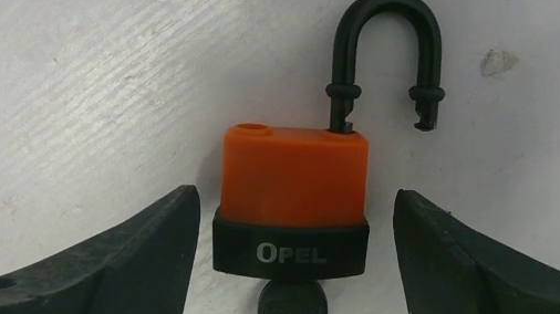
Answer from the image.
Give the distance from the end effector fingertips to the key @ (293, 302). (in millimetres) A rough figure will do.
32mm
Compared with the jaws, is the shackle on the left or the right?
right
20mm forward along the gripper axis — would that still leave it short of the shackle? (Y/N)
Y
